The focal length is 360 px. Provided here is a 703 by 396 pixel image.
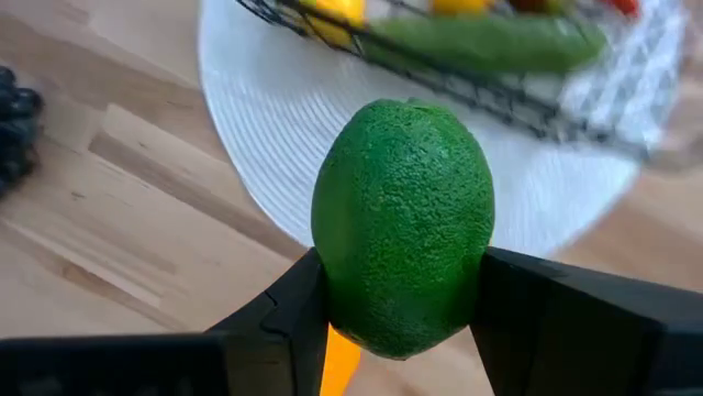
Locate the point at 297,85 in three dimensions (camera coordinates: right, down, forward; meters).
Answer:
(-0.049, -0.090, 0.281)

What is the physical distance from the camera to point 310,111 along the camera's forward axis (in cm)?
28.1

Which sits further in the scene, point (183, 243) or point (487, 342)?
point (183, 243)

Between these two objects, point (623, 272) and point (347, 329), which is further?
point (623, 272)

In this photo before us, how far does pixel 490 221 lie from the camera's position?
91mm

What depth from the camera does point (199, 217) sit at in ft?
0.938

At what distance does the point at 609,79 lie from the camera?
0.897 ft

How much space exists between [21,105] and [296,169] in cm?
21.1

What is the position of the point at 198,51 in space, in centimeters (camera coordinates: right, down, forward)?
(-12.9, -11.9, 28.4)

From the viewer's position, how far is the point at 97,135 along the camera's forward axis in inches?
11.38

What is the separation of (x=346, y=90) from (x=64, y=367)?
0.871 ft

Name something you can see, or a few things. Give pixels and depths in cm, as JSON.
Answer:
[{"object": "basket", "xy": [461, 66], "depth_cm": 25.1}]

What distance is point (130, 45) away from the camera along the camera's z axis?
287mm

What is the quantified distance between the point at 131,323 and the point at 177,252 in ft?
0.232

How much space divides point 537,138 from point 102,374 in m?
0.298

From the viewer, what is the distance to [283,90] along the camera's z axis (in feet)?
0.923

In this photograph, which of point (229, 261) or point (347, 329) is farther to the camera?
point (229, 261)

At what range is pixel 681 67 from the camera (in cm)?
27.3
